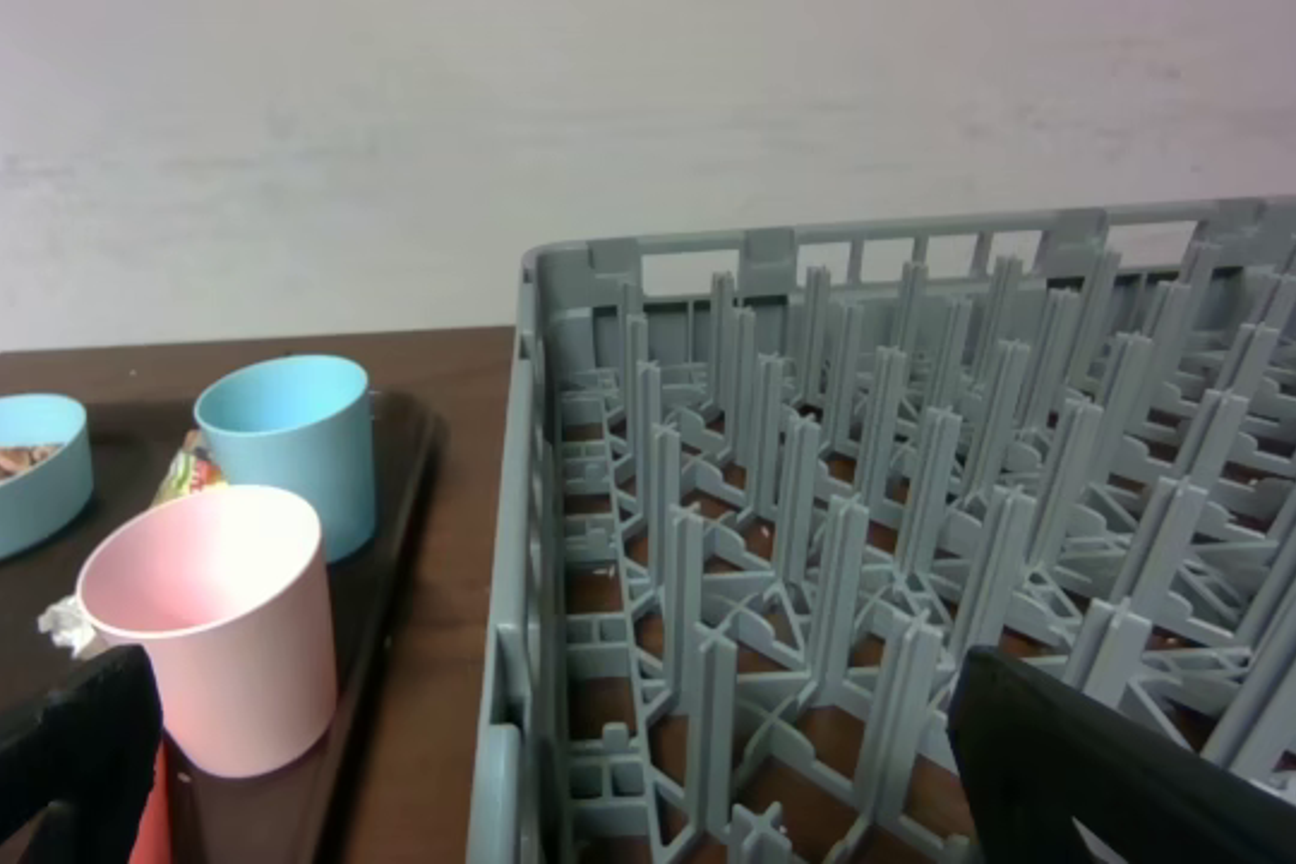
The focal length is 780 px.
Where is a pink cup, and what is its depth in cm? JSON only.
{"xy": [200, 586], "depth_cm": 29.1}
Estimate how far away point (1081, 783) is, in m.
0.070
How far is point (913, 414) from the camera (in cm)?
42.2
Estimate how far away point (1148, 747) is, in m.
0.068
